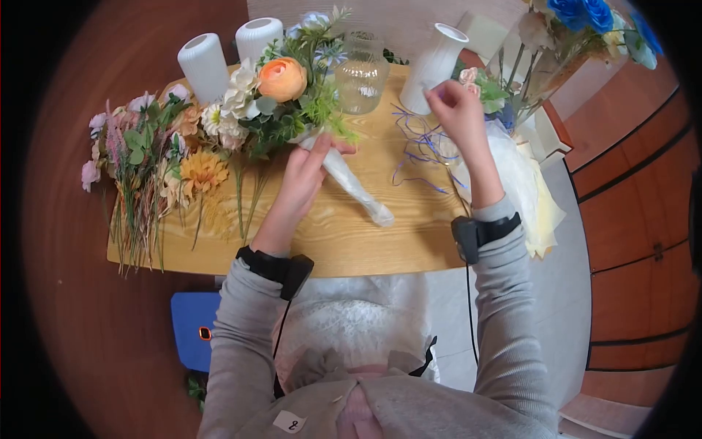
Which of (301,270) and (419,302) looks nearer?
(301,270)

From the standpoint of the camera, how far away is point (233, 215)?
0.356 m

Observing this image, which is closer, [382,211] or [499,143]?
[382,211]

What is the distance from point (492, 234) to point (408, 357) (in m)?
0.320

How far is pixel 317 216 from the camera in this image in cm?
38.0

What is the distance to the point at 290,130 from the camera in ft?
0.706

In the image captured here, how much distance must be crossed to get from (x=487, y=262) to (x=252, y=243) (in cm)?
33.8

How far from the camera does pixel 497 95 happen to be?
0.367 meters

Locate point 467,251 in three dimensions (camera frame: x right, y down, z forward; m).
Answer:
(0.147, 0.044, 0.298)

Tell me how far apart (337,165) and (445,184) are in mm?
255

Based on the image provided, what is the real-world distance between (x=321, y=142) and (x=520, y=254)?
31.2 centimetres

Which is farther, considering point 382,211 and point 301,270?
point 382,211

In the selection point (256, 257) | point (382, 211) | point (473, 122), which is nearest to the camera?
point (473, 122)

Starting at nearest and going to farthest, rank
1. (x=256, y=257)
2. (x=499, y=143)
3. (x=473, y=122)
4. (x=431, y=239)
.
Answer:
(x=473, y=122) → (x=256, y=257) → (x=431, y=239) → (x=499, y=143)

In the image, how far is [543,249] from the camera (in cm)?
45.3

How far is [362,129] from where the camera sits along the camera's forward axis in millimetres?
458

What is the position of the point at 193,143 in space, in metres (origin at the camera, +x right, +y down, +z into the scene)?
(-0.355, -0.161, 0.341)

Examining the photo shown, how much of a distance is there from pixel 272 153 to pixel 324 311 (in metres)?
0.368

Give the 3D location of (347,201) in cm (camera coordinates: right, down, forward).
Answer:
(-3.2, -3.5, 39.9)

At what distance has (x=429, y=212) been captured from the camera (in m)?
0.424

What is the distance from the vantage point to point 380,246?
1.276ft

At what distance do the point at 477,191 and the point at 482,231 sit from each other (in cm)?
5.7

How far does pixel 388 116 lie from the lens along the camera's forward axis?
1.592 feet
